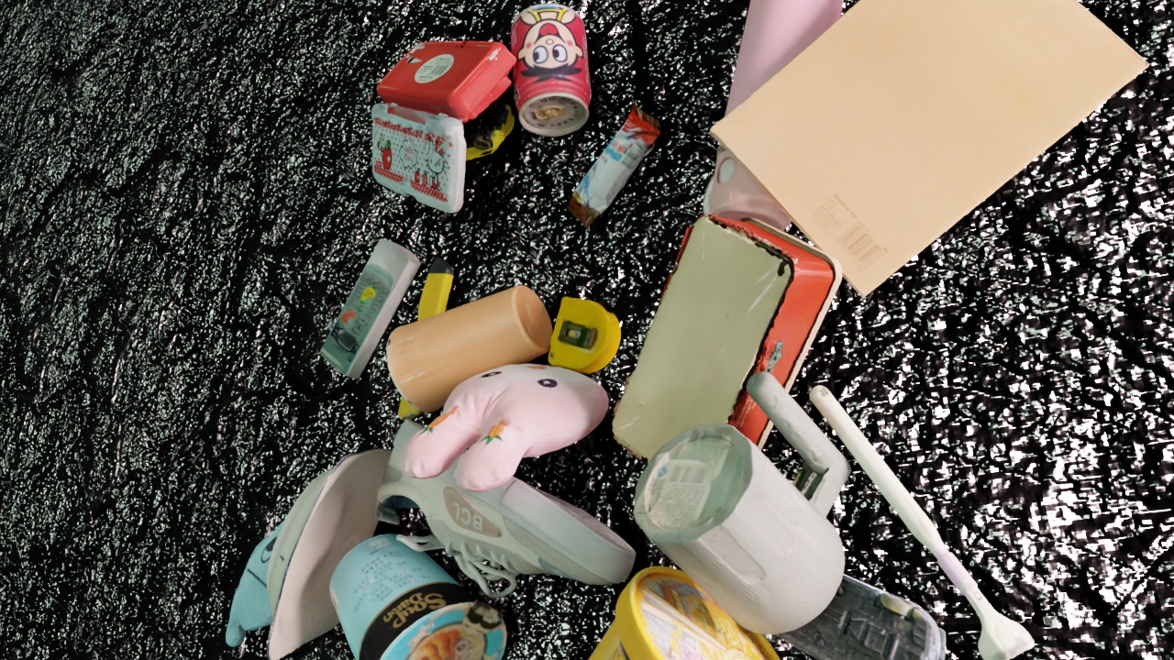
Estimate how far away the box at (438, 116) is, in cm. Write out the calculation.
Edge pixels: (487, 41), (422, 203)
Real size across the view ≈ 16.1 cm
Size in pixels = √((487 − 422)² + (203 − 41)²) = 175 px
Focal length ≈ 840 px
Distance = focal length × real size ÷ size in pixels = 840 × 16.1 ÷ 175 = 77.3 cm
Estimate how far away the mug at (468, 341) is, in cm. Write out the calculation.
Edge pixels: (392, 380), (543, 304)
Real size across the view ≈ 14.0 cm
Size in pixels = √((543 − 392)² + (380 − 304)²) = 169 px
Distance = focal length × real size ÷ size in pixels = 840 × 14.0 ÷ 169 = 69.6 cm
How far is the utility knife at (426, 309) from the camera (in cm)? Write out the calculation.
Edge pixels: (444, 259), (406, 419)
Real size across the view ≈ 15.1 cm
Size in pixels = √((444 − 406)² + (419 − 259)²) = 164 px
Distance = focal length × real size ÷ size in pixels = 840 × 15.1 ÷ 164 = 77.3 cm
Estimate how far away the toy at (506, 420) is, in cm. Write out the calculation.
Edge pixels: (410, 476), (586, 376)
Real size across the view ≈ 14.6 cm
Size in pixels = √((586 − 410)² + (476 − 376)²) = 202 px
Distance = focal length × real size ÷ size in pixels = 840 × 14.6 ÷ 202 = 60.7 cm
